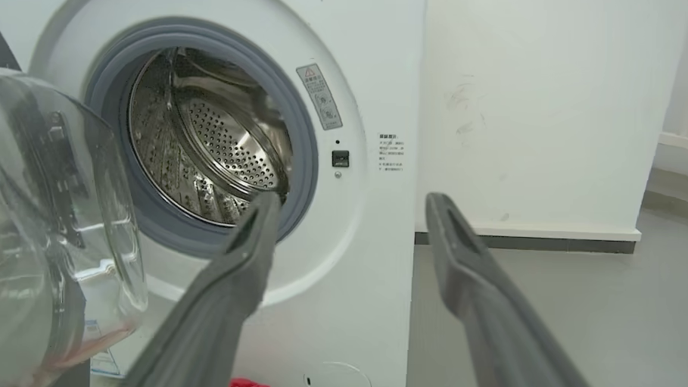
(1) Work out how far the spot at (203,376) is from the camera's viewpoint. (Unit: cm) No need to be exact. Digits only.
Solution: 7
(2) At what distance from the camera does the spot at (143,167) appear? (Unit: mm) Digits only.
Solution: 624
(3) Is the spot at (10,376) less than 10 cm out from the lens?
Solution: No
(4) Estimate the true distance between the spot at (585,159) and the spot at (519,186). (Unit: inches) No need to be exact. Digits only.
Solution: 7
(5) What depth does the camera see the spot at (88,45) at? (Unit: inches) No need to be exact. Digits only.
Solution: 19
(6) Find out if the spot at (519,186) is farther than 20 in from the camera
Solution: Yes
